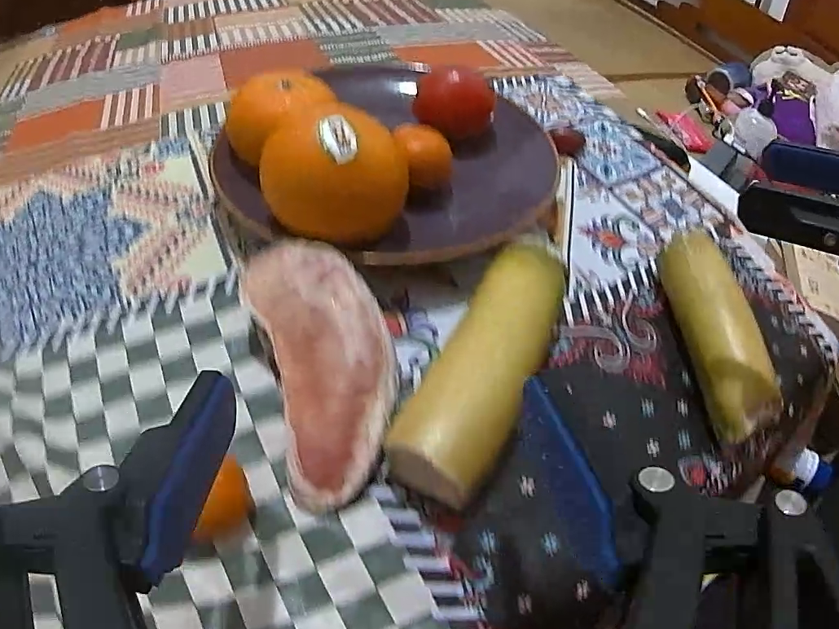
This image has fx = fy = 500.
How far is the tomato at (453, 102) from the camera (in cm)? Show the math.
Physical size: about 4.6 cm
Edge pixels: (417, 93), (492, 112)
Size in the image = sqrt((492 - 417)^2 + (112 - 93)^2) = 77 px
Distance = focal length * physical size / size in the image = 500 * 4.6 / 77 = 29.9 cm
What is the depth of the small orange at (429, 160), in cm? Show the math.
Physical size: about 3.4 cm
Edge pixels: (416, 124), (439, 187)
Size in the image = sqrt((439 - 416)^2 + (187 - 124)^2) = 67 px
Distance = focal length * physical size / size in the image = 500 * 3.4 / 67 = 25.4 cm
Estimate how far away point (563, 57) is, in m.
0.915
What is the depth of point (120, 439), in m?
0.169
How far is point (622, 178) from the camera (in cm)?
30.6
